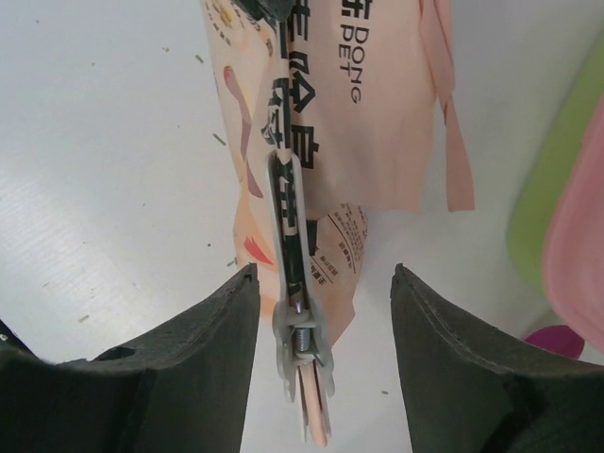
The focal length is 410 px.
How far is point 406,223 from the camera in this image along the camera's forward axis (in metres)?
0.365

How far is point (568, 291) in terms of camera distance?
29.2 centimetres

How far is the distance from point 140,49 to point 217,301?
0.280 meters

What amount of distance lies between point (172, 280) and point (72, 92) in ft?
0.528

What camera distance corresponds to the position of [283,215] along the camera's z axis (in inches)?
6.66

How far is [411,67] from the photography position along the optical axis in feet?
0.606

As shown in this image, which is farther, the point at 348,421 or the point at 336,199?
the point at 348,421

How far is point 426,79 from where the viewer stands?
0.188 meters

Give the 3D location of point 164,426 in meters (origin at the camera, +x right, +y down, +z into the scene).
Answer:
(-0.021, 0.030, 0.063)

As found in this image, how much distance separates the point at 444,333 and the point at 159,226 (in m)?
0.287

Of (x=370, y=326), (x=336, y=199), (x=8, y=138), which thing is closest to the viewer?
(x=336, y=199)

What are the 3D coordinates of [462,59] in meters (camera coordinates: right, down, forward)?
(0.147, -0.152, 0.360)

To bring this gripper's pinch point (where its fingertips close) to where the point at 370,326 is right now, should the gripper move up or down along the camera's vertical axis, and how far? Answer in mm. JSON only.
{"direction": "down", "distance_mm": 74}

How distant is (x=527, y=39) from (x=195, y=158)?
1.063 ft

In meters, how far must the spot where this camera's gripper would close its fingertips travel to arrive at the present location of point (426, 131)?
0.096

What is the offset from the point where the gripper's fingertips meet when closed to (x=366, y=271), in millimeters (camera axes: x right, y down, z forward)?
(49, 23, 214)

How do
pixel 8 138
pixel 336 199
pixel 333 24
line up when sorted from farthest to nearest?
pixel 8 138 → pixel 336 199 → pixel 333 24

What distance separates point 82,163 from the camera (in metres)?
0.320

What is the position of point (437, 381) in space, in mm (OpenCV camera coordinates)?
(29, 33, 85)

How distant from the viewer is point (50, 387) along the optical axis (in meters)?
0.042

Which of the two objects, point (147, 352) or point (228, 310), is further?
point (228, 310)

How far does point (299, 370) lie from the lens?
18.5 centimetres

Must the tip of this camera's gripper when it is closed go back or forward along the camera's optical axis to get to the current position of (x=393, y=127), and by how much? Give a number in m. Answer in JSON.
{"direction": "forward", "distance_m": 0.043}

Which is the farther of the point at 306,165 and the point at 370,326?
the point at 370,326

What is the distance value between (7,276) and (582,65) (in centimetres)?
54.0

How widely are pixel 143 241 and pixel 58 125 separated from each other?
10.5 centimetres

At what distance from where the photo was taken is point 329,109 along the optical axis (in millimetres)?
178
